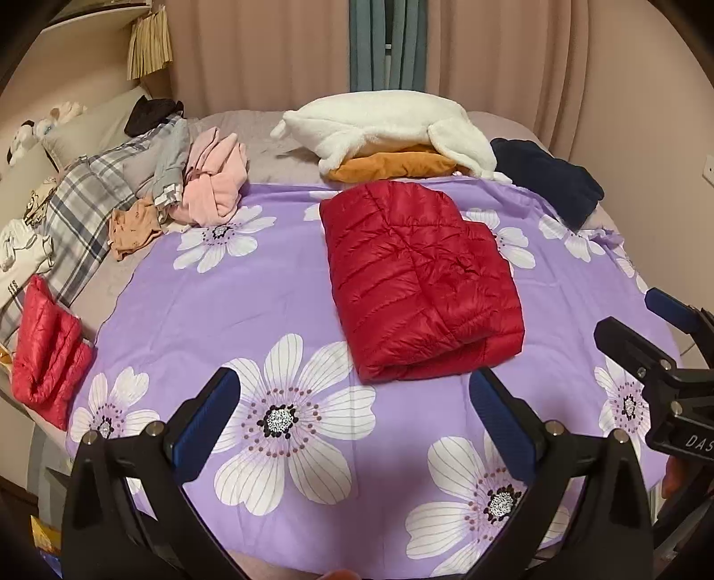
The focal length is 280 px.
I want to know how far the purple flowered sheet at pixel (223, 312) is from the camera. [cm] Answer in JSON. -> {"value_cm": 41.7}
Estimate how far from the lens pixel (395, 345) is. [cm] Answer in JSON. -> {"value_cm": 27.3}
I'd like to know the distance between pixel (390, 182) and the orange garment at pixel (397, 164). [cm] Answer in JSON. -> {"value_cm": 25.5}
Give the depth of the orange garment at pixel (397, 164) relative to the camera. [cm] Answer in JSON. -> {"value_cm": 57.1}
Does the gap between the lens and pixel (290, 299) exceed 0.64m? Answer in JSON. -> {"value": false}
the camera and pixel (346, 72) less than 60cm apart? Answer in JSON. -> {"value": false}
